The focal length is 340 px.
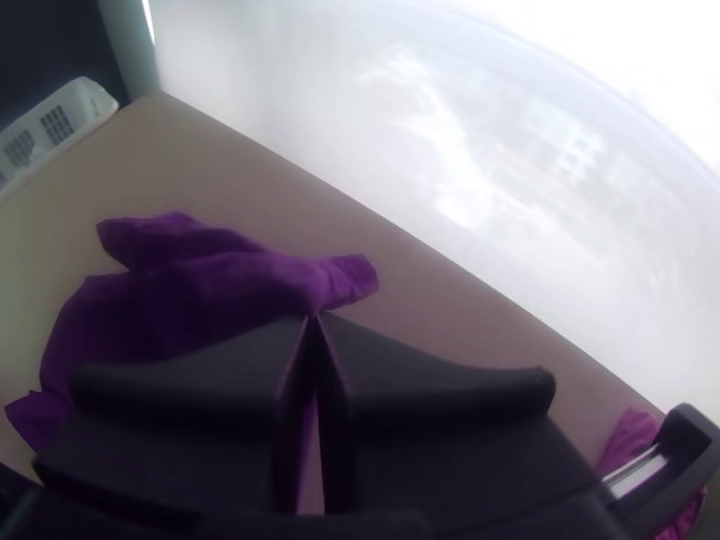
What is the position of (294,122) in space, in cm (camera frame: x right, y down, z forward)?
(-13.8, -31.9, 68.6)

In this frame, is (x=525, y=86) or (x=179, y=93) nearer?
(x=525, y=86)

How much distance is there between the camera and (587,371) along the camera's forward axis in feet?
1.112

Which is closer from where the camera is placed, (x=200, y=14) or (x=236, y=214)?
(x=236, y=214)

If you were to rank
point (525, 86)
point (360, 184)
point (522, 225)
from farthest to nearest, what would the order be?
point (360, 184) > point (522, 225) > point (525, 86)

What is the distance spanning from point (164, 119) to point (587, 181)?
0.719 metres

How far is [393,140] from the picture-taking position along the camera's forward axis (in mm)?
587

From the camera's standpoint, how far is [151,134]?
1.567 feet

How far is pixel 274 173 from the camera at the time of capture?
1.472 ft

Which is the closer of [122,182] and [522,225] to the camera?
[122,182]

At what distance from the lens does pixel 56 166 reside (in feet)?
1.399

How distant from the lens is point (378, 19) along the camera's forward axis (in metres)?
0.433

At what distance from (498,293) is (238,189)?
1.168 feet

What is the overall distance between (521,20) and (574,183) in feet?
0.824

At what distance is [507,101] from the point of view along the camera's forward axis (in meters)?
0.428

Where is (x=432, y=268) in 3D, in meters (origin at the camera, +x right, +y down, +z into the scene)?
(0.084, -0.001, 0.395)

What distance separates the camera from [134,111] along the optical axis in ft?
1.679

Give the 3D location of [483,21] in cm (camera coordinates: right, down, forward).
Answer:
(18.4, -32.8, 35.7)

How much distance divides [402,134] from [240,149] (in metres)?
0.280

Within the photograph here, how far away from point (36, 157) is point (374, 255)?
0.961m

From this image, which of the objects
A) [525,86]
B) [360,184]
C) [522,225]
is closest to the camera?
[525,86]

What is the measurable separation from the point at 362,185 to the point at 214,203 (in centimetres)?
36.0

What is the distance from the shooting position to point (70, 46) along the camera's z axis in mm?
804
